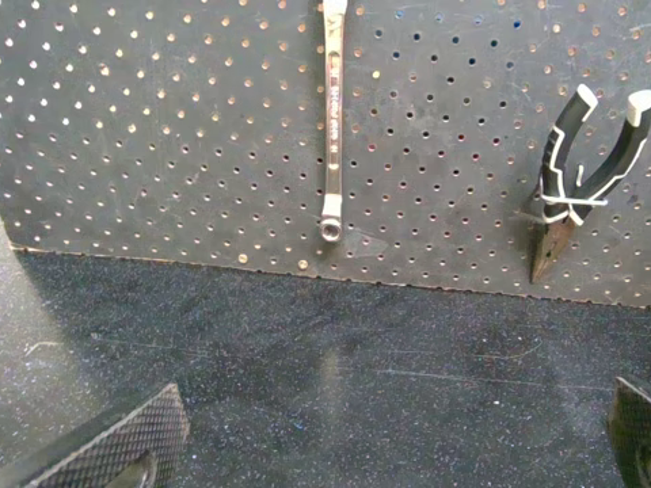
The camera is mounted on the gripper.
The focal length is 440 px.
forward reach from the gripper tips to the wrench at (332,122) ... 24.9 cm
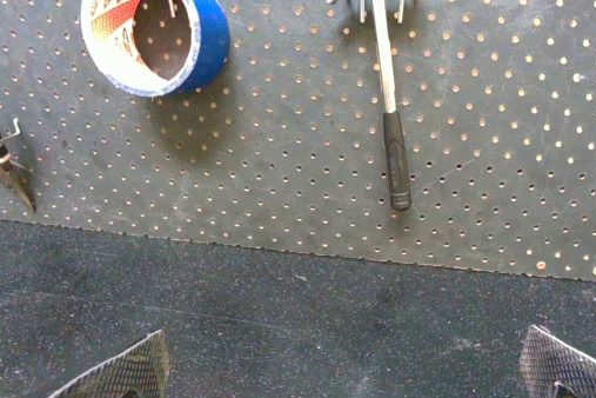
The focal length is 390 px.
forward reach from the gripper tips to the hammer at (390,108) ... 23.7 cm
